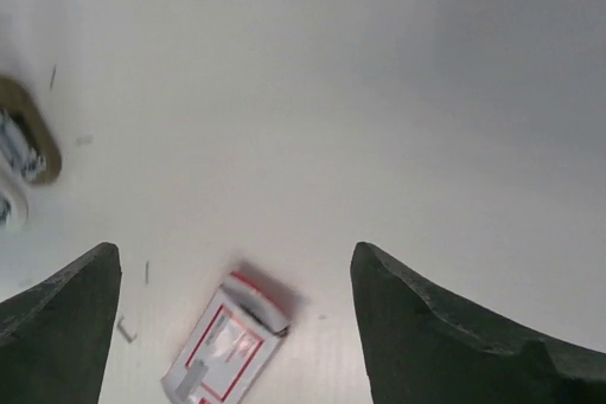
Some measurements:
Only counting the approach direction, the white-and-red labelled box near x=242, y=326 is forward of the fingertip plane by 0.018 m.
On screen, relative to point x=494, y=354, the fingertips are higher.
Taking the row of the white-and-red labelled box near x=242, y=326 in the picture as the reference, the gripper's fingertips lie above it.
